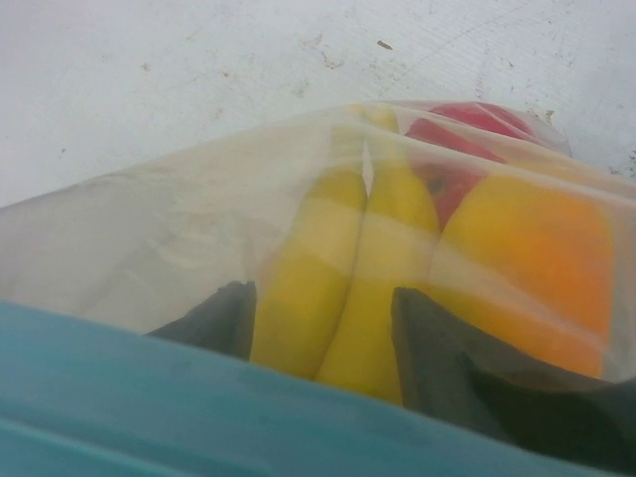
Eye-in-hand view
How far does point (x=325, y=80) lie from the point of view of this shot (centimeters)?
32.1 cm
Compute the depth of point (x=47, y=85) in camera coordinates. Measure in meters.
0.373 m
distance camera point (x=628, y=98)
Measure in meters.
0.276 m
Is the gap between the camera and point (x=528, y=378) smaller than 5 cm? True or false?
false
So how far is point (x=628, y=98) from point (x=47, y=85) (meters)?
0.451 m
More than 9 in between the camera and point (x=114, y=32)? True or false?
true
